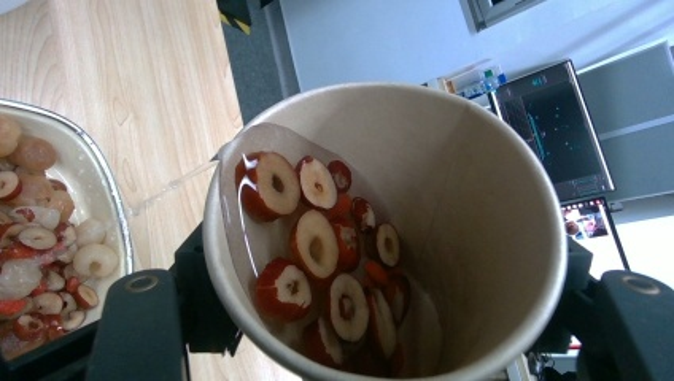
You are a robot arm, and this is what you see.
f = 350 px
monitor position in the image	[558, 129]
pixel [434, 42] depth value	1.359 m
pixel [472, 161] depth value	0.093 m
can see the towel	No
